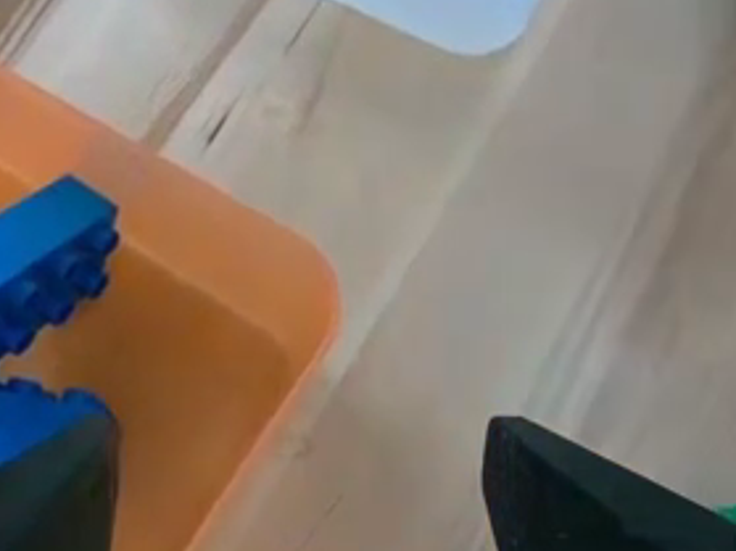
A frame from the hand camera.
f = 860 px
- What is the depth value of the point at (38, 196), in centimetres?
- That's 22.3 centimetres.
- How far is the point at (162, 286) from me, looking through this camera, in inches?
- Its depth is about 10.0 inches.
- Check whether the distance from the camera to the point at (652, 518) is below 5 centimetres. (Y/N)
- N
